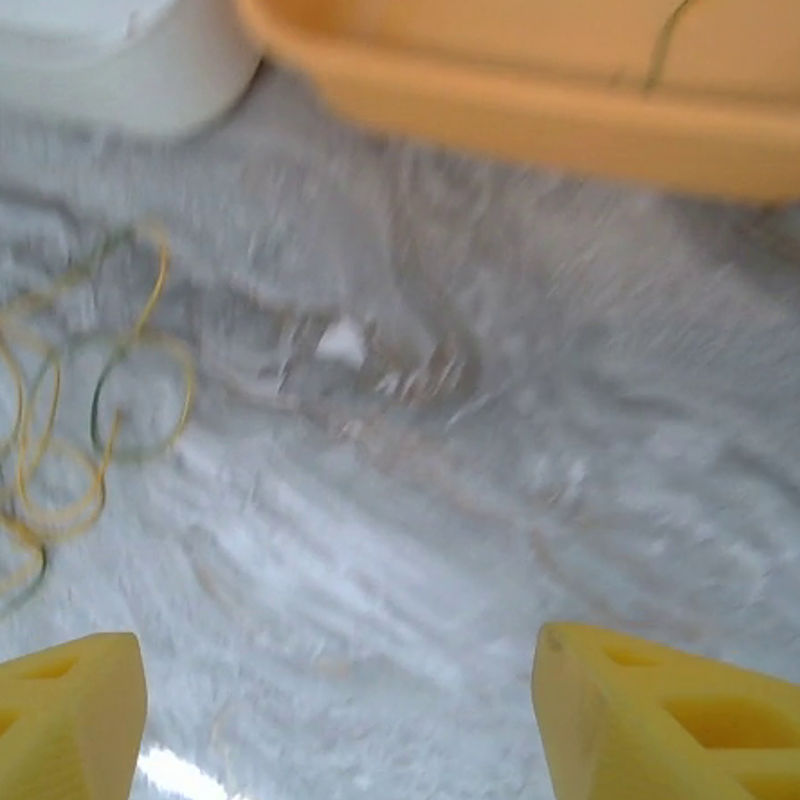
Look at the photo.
> Is the target, the orange tray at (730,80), left or right of where the fingers are?
right
> As viewed from the wrist camera, by how much is the orange tray above or below the gripper's line? Round it.
7 cm up
